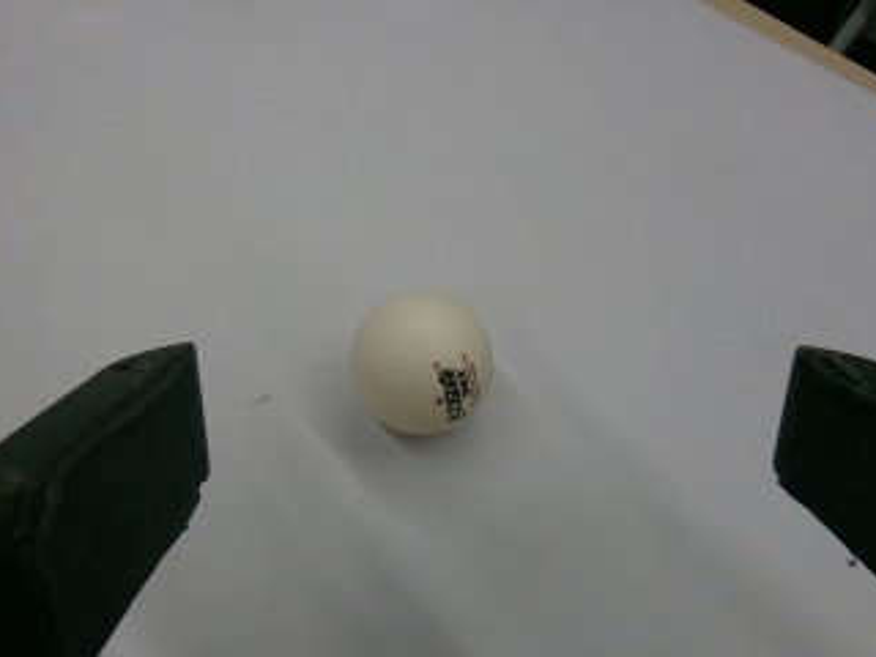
Does a 0.84 in opening suffice to grasp the ball across its width?
nope
Estimate depth: the ball. I need it in inches. Leave out the unit.
5.9
